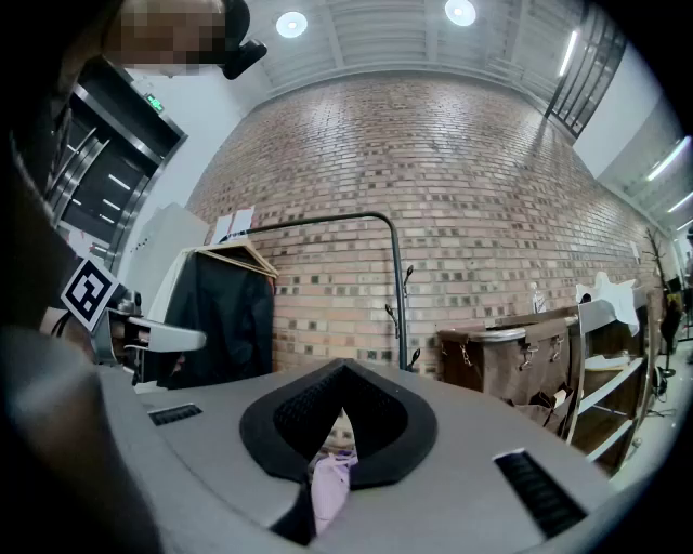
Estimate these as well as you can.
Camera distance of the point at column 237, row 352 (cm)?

64.6

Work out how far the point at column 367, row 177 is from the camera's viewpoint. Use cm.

100.7

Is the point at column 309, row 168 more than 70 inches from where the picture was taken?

no

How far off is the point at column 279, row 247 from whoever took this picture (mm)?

987

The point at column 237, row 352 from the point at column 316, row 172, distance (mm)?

1272

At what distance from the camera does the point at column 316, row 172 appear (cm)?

111.7

